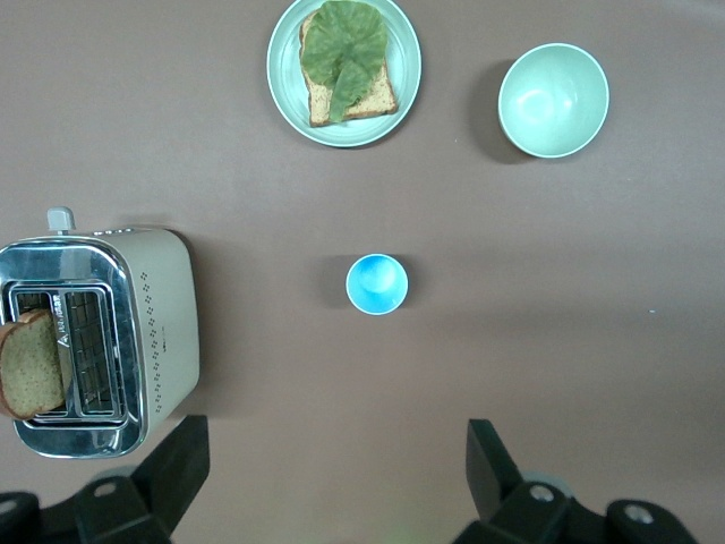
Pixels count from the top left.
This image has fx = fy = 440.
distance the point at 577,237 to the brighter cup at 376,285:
0.291 meters
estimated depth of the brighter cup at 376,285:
0.629 meters
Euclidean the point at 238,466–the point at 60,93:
0.597 meters
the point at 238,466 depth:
0.687 meters
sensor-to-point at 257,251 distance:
0.629 meters
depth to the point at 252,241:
0.627 meters
